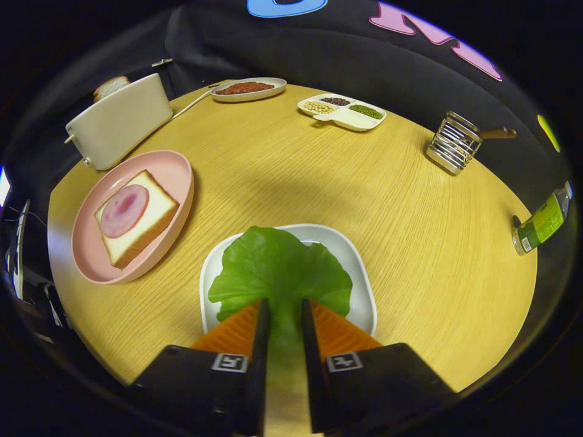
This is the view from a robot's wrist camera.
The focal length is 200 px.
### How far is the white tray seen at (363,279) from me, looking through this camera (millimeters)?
166 mm

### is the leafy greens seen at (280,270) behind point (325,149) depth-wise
no

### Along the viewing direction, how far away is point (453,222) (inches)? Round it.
8 in

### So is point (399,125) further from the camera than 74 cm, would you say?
no

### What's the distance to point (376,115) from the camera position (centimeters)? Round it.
32 cm

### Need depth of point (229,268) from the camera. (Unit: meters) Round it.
0.16 m

